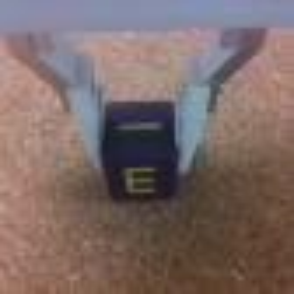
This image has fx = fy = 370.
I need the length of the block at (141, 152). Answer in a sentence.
Tip to tip, the block at (141, 152) measures about 0.050 m.
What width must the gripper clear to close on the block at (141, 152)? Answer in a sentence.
The block at (141, 152) is roughly 0.032 m across.
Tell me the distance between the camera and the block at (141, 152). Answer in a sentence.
Seen from the camera, the block at (141, 152) lies at a depth of 0.169 m.
